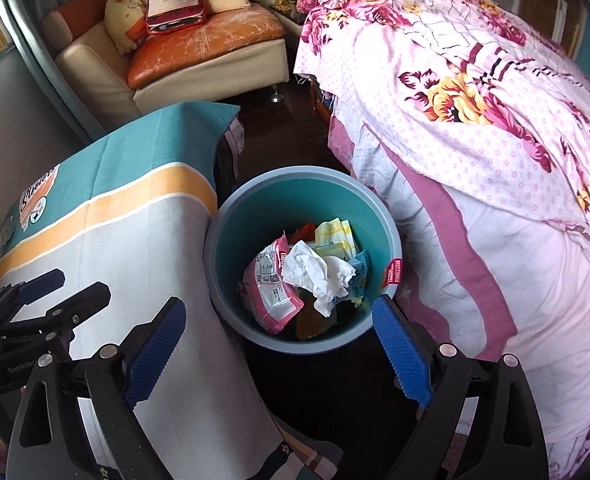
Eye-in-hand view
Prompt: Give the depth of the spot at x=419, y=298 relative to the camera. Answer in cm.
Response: approximately 38.7cm

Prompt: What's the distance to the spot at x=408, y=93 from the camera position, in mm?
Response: approximately 258mm

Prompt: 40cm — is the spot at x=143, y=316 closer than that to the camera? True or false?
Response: true

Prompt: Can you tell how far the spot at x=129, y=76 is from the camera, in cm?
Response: approximately 65.7cm

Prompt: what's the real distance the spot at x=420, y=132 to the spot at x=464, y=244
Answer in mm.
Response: approximately 147mm

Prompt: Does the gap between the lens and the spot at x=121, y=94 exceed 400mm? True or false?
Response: true

